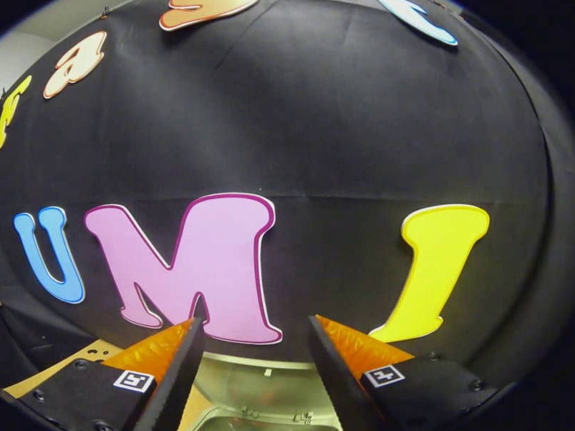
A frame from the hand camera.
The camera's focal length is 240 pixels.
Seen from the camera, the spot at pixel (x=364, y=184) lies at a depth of 10 inches.
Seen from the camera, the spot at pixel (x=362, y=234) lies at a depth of 10 inches.
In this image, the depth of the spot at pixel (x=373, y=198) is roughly 10 inches.
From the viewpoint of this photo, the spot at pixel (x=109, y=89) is 9 inches away.
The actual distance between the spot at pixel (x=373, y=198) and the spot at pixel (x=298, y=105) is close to 6 inches.
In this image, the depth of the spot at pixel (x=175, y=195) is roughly 10 inches.
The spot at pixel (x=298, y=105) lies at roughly 9 inches from the camera.
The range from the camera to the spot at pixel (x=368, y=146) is 9 inches.
